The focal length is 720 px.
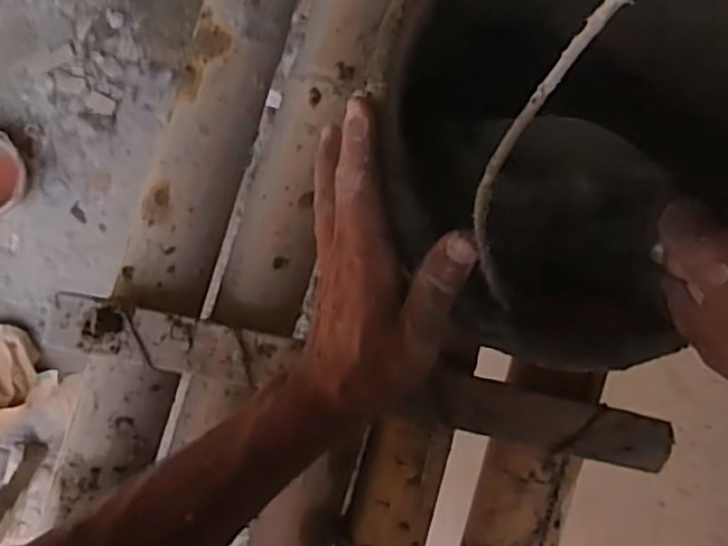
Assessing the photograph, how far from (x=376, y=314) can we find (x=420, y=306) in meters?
0.021

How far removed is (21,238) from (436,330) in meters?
2.370

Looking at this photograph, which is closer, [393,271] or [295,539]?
[393,271]

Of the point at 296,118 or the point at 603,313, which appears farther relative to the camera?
the point at 296,118

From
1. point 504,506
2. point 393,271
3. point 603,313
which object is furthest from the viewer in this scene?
point 504,506

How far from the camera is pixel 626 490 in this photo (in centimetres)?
87.4

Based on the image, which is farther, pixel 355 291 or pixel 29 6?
pixel 29 6

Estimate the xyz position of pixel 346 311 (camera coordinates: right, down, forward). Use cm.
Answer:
(-0.8, 1.9, 34.7)

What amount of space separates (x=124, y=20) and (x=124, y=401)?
2296 mm

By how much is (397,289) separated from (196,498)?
13.9cm

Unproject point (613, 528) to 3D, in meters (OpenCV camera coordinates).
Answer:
(0.307, 0.315, 0.885)

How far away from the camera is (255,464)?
35.2cm

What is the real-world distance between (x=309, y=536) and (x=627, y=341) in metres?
0.272

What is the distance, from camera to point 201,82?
1.682ft

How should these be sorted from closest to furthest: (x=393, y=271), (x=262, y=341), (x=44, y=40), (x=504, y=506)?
(x=393, y=271), (x=262, y=341), (x=504, y=506), (x=44, y=40)

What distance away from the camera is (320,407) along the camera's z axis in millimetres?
350

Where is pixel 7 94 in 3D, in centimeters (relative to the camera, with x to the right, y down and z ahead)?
(-120.7, -60.4, 243.5)

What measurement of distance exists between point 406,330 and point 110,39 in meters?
2.464

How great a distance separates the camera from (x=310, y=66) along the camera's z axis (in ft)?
1.702

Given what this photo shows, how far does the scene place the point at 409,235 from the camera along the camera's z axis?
35.2cm

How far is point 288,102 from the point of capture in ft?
1.712

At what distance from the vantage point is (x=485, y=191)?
28.9cm

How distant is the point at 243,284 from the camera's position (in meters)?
0.516
